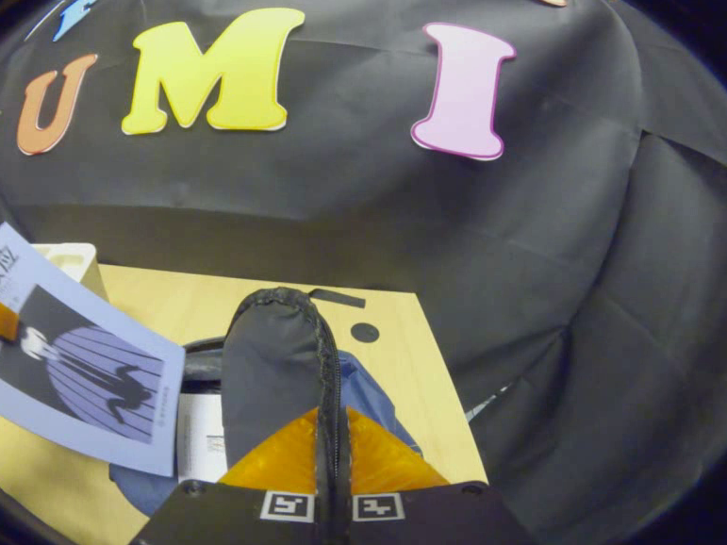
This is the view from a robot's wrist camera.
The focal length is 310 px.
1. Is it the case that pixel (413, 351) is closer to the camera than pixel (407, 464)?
No
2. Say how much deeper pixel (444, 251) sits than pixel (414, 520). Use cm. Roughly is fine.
57 cm
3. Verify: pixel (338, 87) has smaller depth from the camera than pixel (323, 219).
Yes
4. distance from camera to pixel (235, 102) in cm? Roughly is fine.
44 cm
